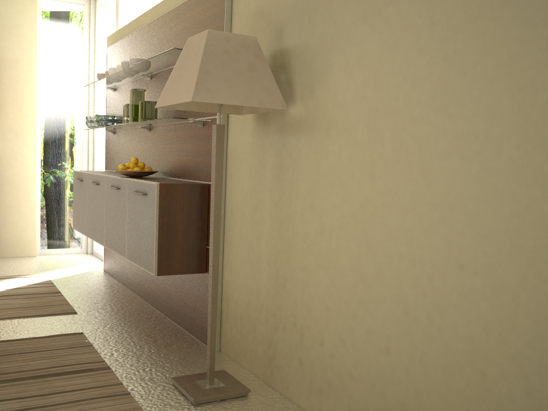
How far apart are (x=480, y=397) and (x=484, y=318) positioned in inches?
10.2

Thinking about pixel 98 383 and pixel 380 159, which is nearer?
pixel 380 159

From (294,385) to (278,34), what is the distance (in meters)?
1.77

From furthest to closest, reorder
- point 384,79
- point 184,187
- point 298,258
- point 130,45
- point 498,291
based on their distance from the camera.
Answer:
point 130,45 → point 184,187 → point 298,258 → point 384,79 → point 498,291

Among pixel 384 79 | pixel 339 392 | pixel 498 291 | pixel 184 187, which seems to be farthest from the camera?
pixel 184 187

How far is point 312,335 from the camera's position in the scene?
9.03 feet

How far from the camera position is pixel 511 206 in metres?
1.81

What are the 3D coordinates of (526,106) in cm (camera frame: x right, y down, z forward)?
(75, -29, 177)

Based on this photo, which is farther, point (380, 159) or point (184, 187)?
point (184, 187)

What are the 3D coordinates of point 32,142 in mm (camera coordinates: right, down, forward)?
(-2724, -708, 6559)

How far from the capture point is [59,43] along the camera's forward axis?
6.73 metres

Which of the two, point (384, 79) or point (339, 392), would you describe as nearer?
point (384, 79)

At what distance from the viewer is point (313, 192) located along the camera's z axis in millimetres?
2747

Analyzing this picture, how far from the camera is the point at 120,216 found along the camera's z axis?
13.8 ft

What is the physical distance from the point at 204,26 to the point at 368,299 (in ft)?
7.17

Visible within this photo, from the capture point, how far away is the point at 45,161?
6756 mm

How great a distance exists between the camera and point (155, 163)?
458 centimetres

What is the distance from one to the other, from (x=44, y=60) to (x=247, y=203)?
4.47 meters

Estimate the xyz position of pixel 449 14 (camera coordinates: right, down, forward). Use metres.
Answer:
(0.60, -0.65, 2.03)

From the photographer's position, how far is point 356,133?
97.2 inches

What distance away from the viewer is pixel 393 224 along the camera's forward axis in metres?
2.27

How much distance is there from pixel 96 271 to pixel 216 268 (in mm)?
3409

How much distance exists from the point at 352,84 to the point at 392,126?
323mm
